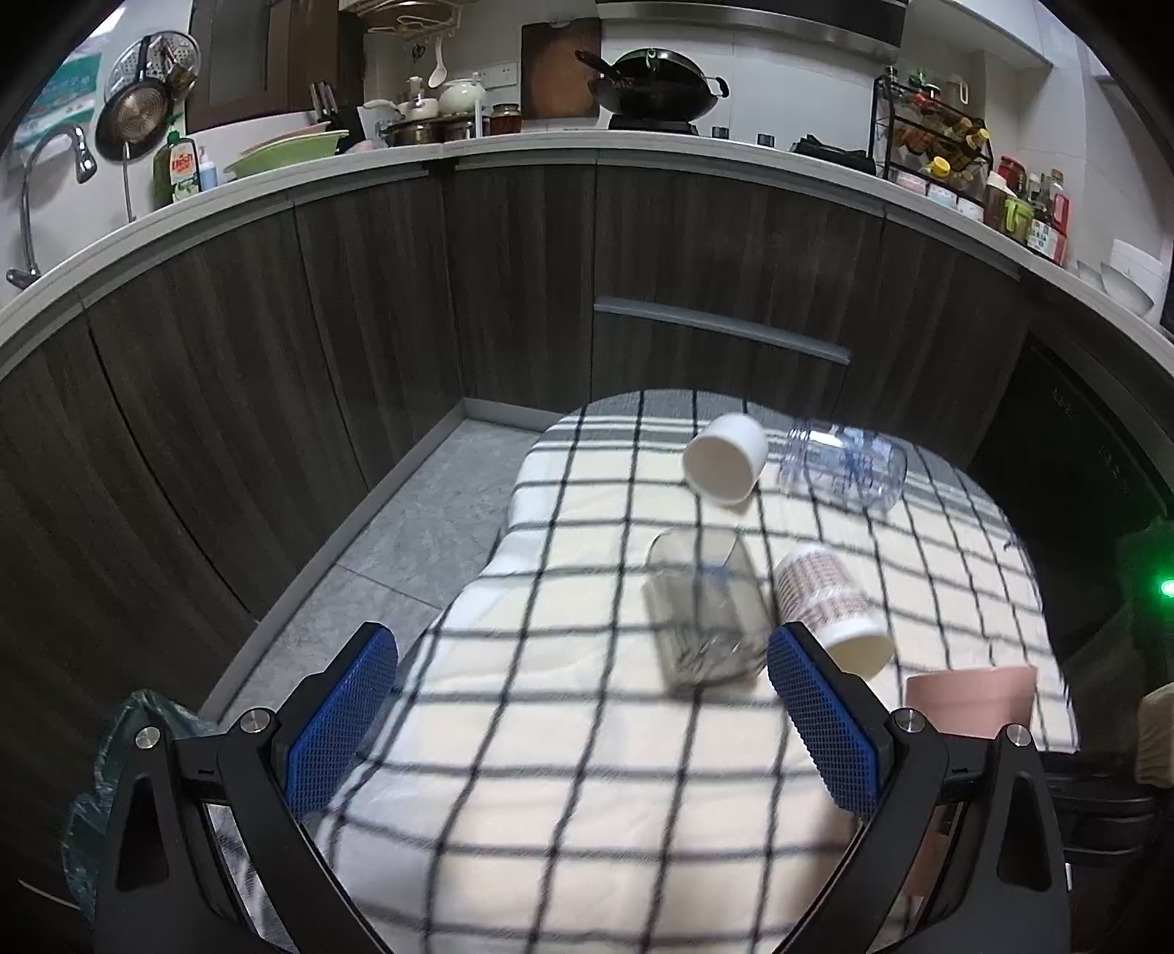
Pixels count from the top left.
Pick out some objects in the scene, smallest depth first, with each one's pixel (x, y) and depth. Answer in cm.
1. clear glass cup: [711, 621]; 24.3 cm
2. white paper cup: [815, 588]; 25.9 cm
3. clear glass cup: [857, 470]; 35.6 cm
4. white paper cup: [723, 464]; 37.1 cm

